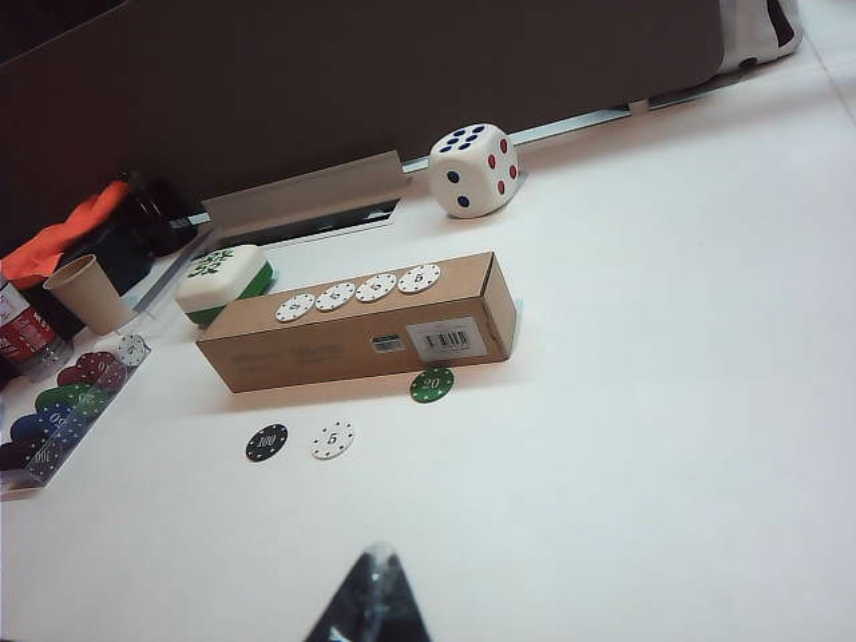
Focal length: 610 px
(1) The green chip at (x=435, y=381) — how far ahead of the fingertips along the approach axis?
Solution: Still 13.5 in.
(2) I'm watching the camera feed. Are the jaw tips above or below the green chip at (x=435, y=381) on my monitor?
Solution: In the picture, the jaw tips are below the green chip at (x=435, y=381).
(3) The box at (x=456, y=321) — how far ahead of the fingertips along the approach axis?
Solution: Still 13.7 in.
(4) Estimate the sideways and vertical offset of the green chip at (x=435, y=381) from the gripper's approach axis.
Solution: Go 0.1 in to the right and 9.0 in down.
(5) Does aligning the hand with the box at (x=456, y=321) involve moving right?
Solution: Yep.
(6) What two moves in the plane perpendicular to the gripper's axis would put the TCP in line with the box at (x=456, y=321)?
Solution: The in-plane displacement from the gripper axis to the box at (x=456, y=321) amounts to 0.7 in to the right and 6.8 in down.
